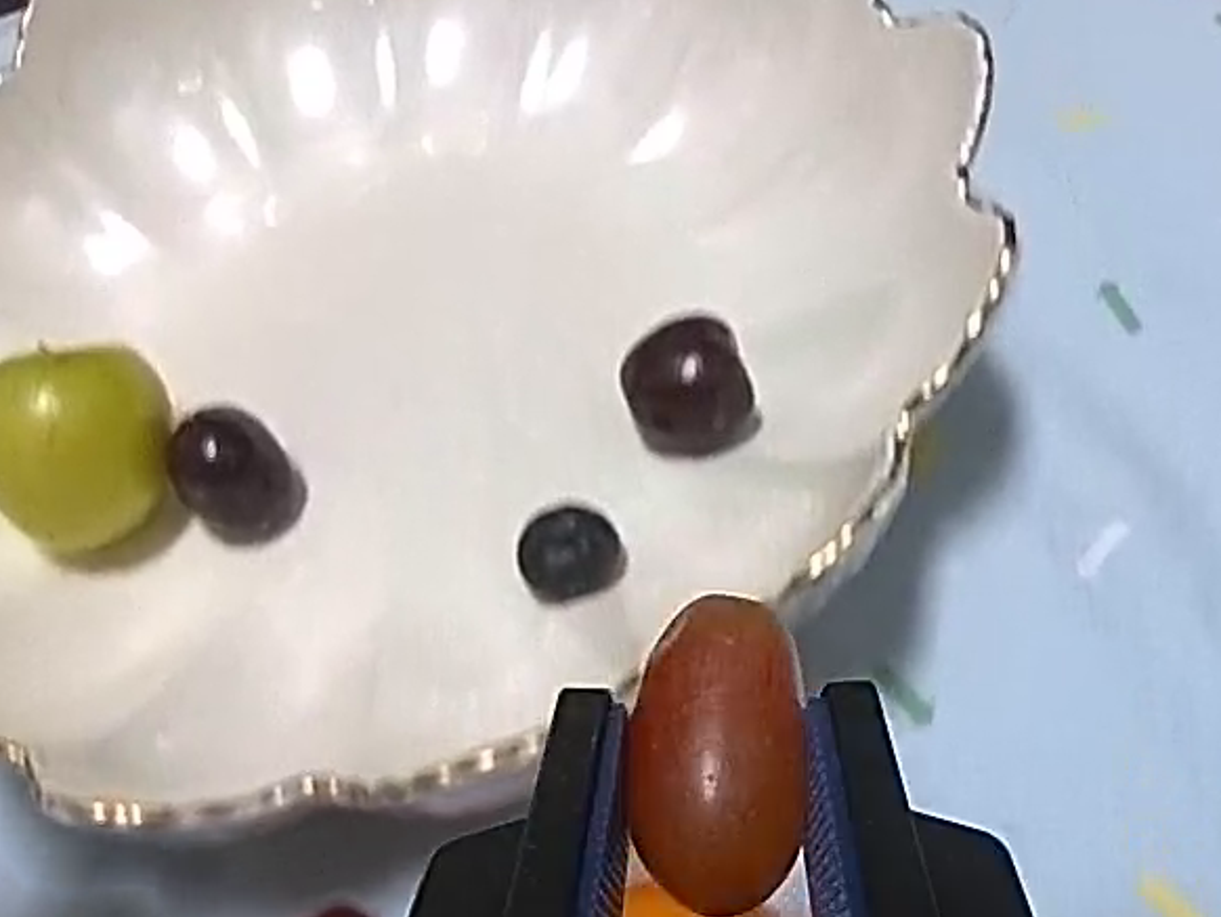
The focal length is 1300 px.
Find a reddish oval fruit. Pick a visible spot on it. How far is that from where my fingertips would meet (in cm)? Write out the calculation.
Where the fingertips would meet: at (722, 743), depth ≈ 12.9 cm
Reddish oval fruit: at (710, 743), depth ≈ 10.9 cm
Ahead = object depth − fingertip depth = 10.9 − 12.9 = -2.0 cm
Right of the fingertips ≈ -0.1 cm
Down from the fingertips ≈ -0.6 cm
Total distance = √(ahead² + right² + down²) = √((-2.0)² + (-0.1)² + (-0.6)²) = 2.1 cm
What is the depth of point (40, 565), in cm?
27.1
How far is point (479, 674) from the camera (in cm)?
24.9
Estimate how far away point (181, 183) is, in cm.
34.2
